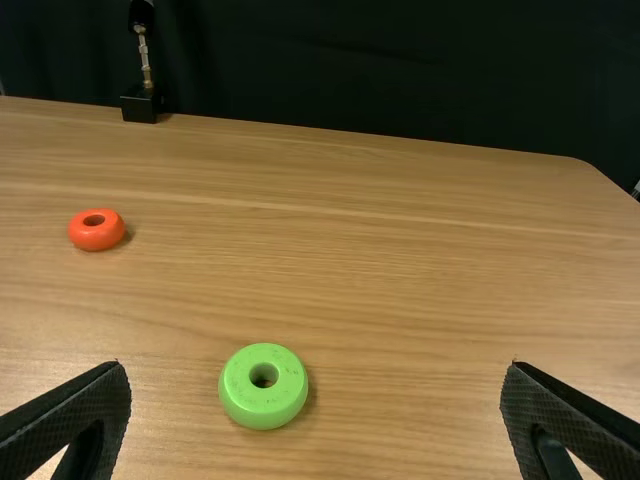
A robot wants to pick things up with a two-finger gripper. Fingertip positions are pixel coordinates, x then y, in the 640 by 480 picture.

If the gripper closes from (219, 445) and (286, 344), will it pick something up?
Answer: Yes

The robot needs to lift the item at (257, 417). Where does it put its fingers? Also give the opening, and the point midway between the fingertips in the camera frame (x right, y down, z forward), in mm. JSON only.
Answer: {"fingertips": [[201, 391], [323, 394]], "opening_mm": 74, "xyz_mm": [-31, 93, 237]}

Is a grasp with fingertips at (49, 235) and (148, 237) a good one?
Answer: Yes

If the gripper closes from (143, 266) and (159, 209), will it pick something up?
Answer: No

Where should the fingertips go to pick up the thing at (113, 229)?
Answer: [[57, 244], [138, 227]]

